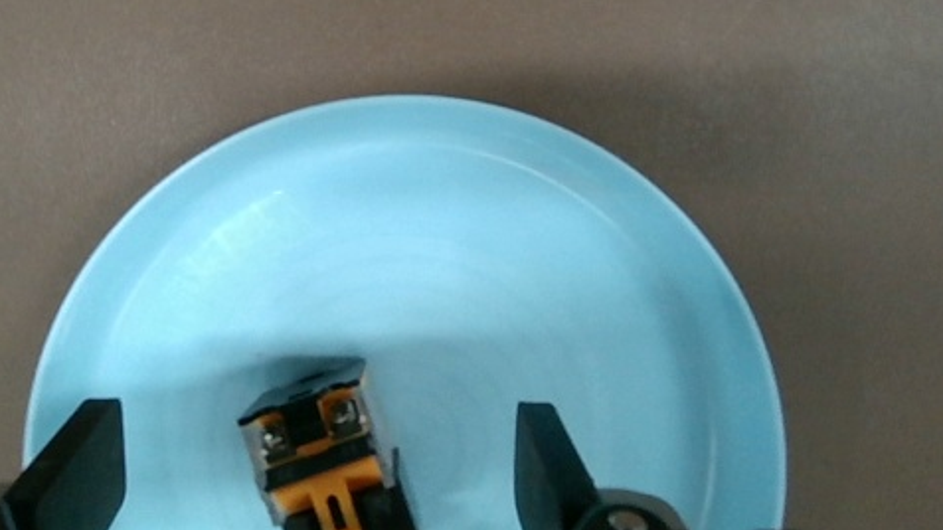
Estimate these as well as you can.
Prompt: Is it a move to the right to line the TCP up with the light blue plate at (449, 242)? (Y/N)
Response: Y

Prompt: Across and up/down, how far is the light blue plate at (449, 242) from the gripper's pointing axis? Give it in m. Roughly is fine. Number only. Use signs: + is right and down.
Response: [0.03, -0.04]

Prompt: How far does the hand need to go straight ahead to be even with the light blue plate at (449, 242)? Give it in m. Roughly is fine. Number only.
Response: 0.04

